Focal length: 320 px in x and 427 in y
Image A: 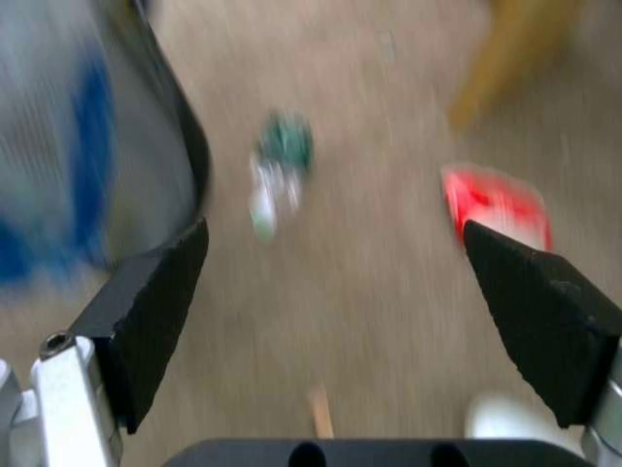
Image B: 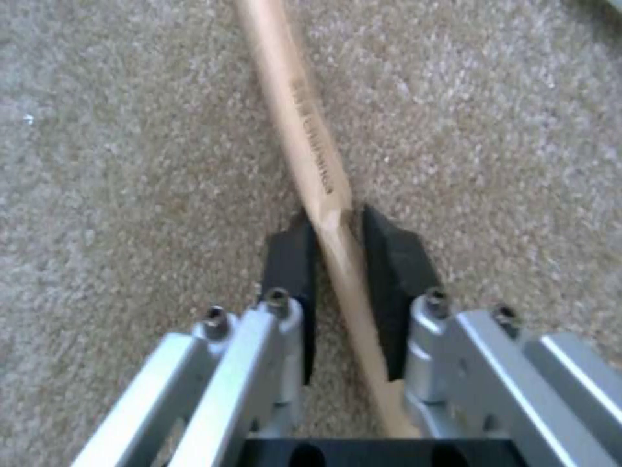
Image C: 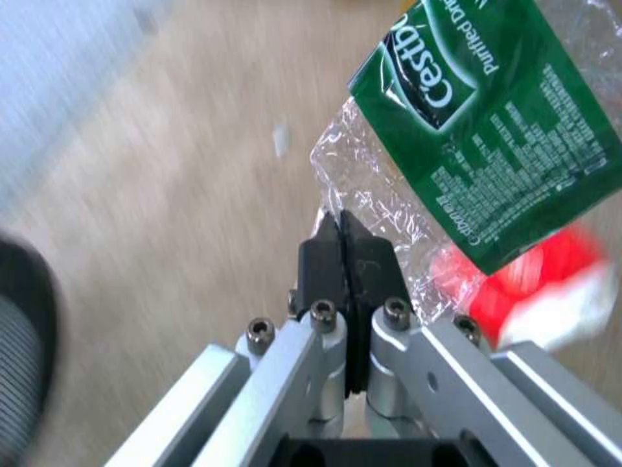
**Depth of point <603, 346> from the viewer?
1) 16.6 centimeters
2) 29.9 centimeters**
2) 29.9 centimeters

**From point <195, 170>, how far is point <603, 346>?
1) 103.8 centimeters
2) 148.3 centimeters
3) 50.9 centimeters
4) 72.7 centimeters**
3) 50.9 centimeters

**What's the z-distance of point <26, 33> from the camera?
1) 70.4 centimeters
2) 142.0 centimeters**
1) 70.4 centimeters

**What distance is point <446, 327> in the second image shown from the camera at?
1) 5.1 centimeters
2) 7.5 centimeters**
2) 7.5 centimeters

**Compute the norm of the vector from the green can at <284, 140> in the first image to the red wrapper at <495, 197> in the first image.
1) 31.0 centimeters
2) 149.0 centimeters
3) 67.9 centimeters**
1) 31.0 centimeters

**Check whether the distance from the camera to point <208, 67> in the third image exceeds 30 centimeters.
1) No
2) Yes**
2) Yes

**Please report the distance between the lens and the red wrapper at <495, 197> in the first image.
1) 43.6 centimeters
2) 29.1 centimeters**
1) 43.6 centimeters

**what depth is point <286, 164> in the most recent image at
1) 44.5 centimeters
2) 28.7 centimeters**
1) 44.5 centimeters

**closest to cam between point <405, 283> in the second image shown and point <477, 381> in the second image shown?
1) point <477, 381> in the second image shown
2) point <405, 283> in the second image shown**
1) point <477, 381> in the second image shown

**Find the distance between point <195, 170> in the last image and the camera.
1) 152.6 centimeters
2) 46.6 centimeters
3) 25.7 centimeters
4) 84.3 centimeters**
2) 46.6 centimeters

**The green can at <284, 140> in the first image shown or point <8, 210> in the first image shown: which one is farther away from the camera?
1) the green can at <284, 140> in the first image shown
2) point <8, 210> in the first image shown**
1) the green can at <284, 140> in the first image shown

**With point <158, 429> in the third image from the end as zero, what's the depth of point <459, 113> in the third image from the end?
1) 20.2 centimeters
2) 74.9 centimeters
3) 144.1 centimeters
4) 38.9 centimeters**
1) 20.2 centimeters

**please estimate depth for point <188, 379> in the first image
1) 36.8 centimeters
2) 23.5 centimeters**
1) 36.8 centimeters

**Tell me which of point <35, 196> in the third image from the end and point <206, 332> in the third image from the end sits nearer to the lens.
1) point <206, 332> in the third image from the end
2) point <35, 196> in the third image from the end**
2) point <35, 196> in the third image from the end

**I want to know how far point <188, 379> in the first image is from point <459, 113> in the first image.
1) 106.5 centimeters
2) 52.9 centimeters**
2) 52.9 centimeters

